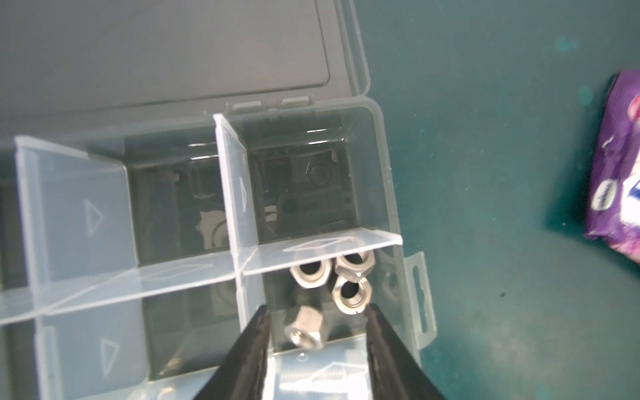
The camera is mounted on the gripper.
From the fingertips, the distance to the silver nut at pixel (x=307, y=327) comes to 0.05 meters.
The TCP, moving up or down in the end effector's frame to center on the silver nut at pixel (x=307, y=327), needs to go 0.04 meters down.
